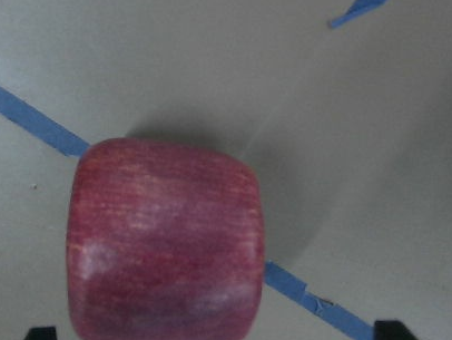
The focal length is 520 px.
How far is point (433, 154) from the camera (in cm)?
21.6
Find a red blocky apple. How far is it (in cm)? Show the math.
Location: (165, 225)
Endpoints: (67, 246), (263, 246)
Apparent span = 263 − 67 = 196 px
Physical span ≈ 6.3 cm
Depth = focal length × physical span / apparent span = 520 × 6.3 / 196 = 16.7 cm
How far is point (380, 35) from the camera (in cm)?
20.7
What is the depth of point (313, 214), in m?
0.223
